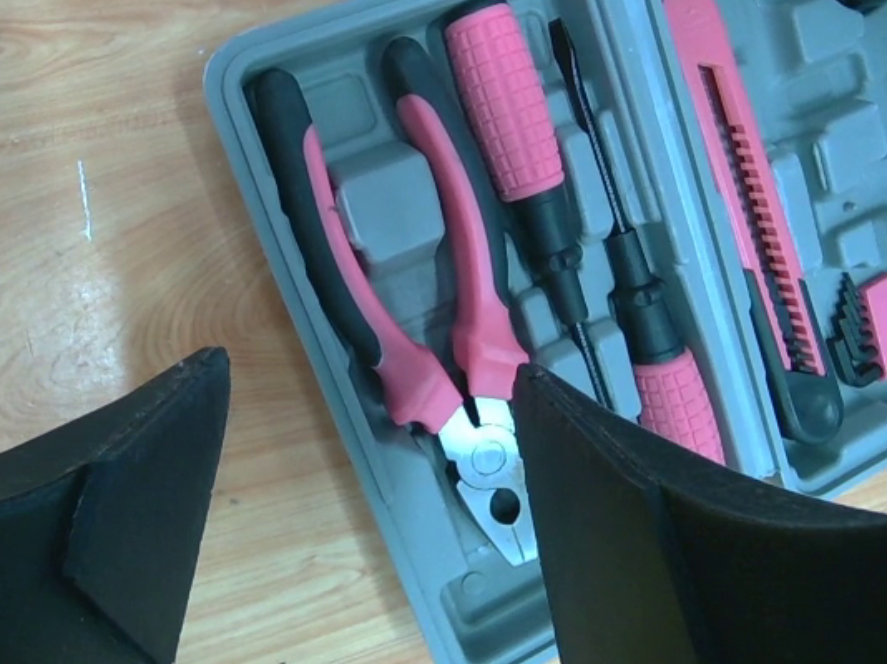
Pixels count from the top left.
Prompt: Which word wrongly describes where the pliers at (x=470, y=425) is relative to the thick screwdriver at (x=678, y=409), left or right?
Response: Right.

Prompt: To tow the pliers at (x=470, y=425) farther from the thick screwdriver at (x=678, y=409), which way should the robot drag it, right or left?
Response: Left.

